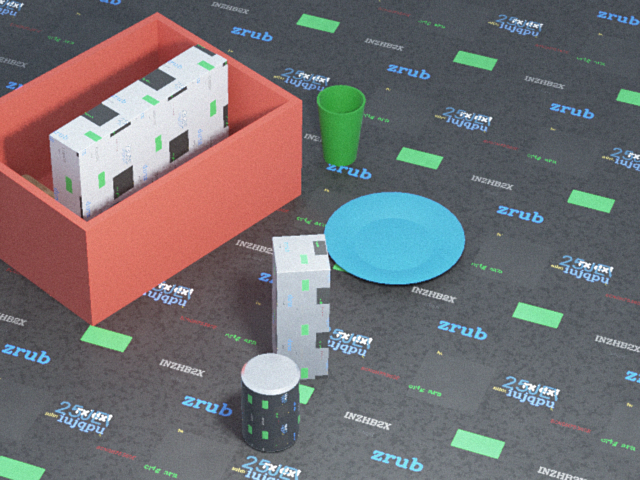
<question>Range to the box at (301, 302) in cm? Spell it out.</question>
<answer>two hundred ninety-three centimetres</answer>
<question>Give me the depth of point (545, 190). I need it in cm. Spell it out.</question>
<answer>three hundred thirty-three centimetres</answer>
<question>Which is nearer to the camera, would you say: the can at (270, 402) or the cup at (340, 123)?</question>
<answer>the can</answer>
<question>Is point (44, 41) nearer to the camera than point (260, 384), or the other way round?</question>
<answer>point (260, 384)</answer>
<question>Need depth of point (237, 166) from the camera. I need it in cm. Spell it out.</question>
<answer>three hundred sixteen centimetres</answer>
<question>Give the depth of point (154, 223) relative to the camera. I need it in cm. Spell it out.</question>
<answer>three hundred nine centimetres</answer>
